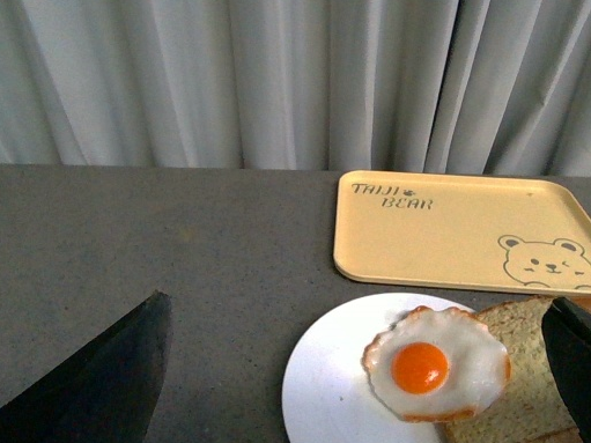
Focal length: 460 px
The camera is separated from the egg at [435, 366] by 12.9 in.
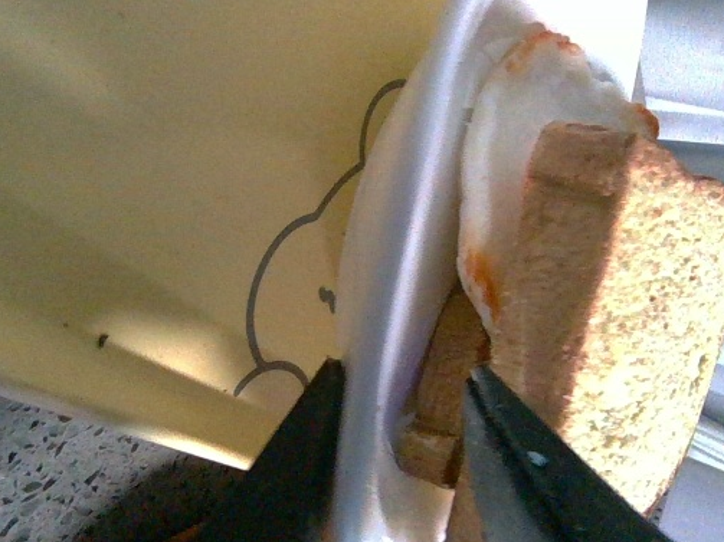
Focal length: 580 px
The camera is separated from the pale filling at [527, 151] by 4.4 in.
